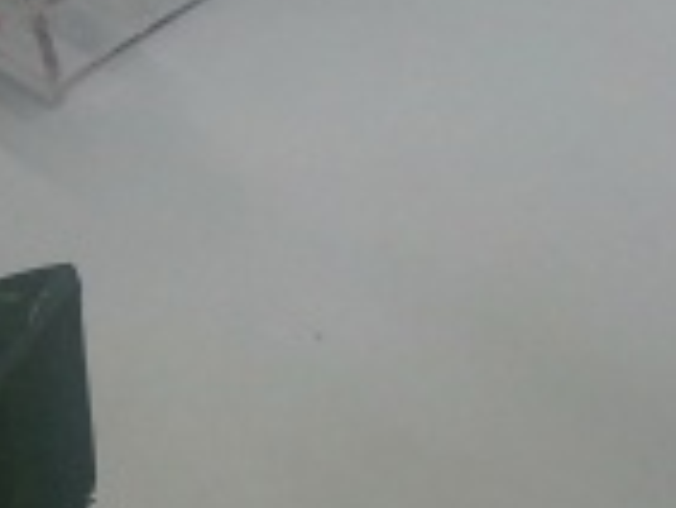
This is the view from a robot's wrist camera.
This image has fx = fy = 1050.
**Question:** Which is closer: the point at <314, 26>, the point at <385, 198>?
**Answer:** The point at <385, 198>

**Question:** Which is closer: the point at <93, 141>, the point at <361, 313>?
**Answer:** The point at <361, 313>

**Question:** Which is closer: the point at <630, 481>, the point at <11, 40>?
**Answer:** The point at <630, 481>

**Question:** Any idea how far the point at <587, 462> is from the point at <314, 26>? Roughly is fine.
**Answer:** 17 centimeters

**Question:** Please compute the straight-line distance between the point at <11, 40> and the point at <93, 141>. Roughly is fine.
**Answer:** 4 centimeters

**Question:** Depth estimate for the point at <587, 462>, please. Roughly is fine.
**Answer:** 21 centimeters

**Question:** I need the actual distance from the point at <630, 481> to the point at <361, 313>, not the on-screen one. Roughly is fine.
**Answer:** 7 centimeters

